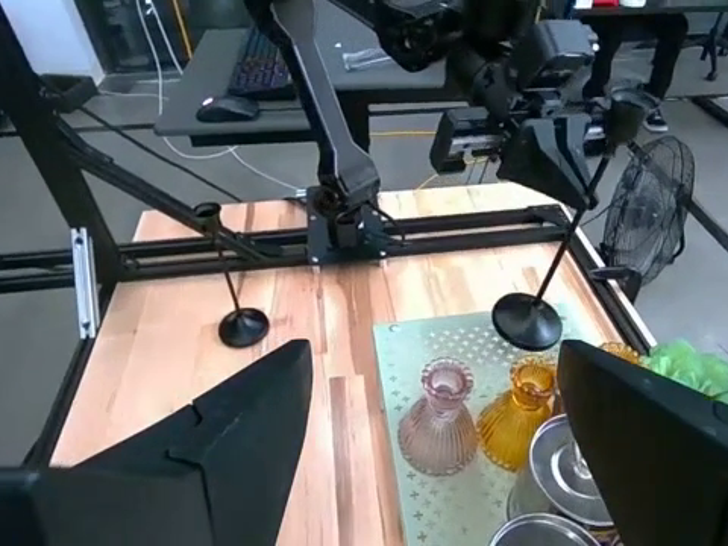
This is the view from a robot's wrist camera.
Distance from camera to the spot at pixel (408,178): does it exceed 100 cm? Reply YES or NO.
YES
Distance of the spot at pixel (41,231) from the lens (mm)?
2496 mm
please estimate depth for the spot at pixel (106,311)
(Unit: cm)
75.4 cm
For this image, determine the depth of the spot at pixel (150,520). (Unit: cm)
4.9 cm
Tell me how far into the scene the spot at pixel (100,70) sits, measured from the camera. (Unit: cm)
378.3 cm
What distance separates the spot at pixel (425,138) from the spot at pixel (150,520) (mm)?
3004 mm
